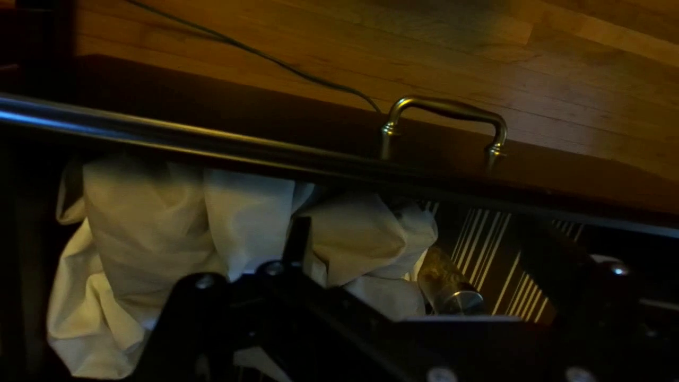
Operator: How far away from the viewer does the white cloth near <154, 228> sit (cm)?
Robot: 23.3cm or so.
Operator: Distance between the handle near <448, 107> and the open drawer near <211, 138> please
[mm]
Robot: My estimate is 187mm.
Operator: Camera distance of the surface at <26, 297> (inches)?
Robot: 9.0in from the camera.
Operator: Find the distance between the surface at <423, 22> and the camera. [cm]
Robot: Approximately 115.6cm.
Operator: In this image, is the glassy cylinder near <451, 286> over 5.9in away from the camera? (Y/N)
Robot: Y.
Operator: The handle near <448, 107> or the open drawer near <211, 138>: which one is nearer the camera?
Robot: Going with the open drawer.
